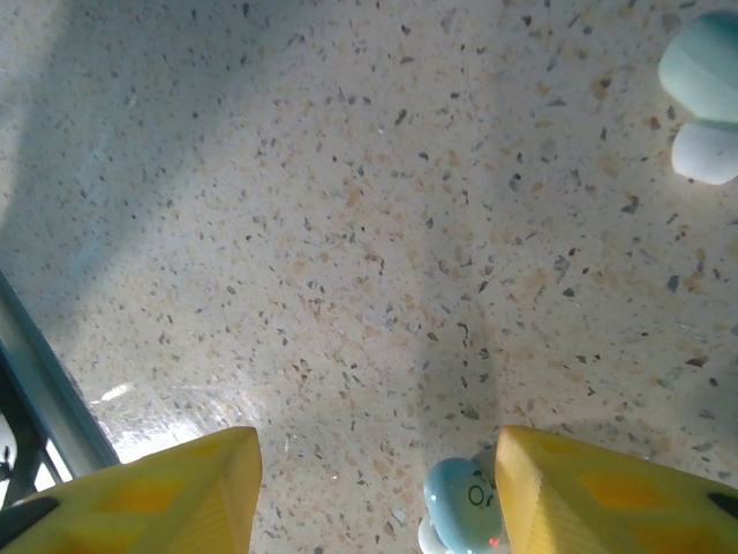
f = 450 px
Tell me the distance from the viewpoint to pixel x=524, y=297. About 103 mm.
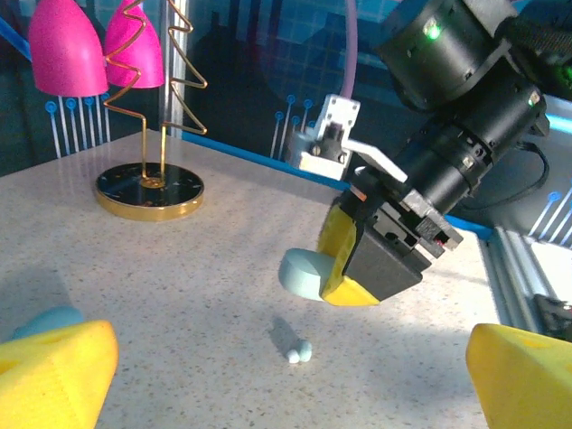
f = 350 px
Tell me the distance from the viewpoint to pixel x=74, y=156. About 601 mm.
